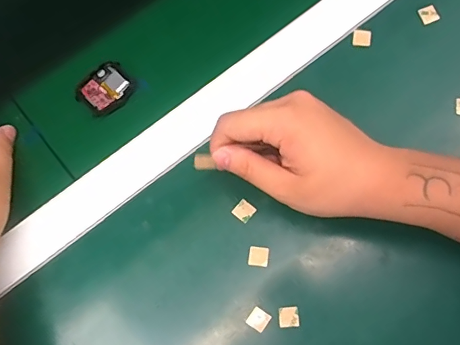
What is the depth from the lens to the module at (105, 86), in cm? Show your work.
Edge pixels: (78, 101), (119, 65)
True span parallel to the image plane ≈ 4.8 cm
Apparent span = sqrt((119 - 78)^2 + (101 - 65)^2) = 55 px
Focal length ≈ 430 px
Depth = focal length * true span / apparent span = 430 * 4.8 / 55 = 37.5 cm
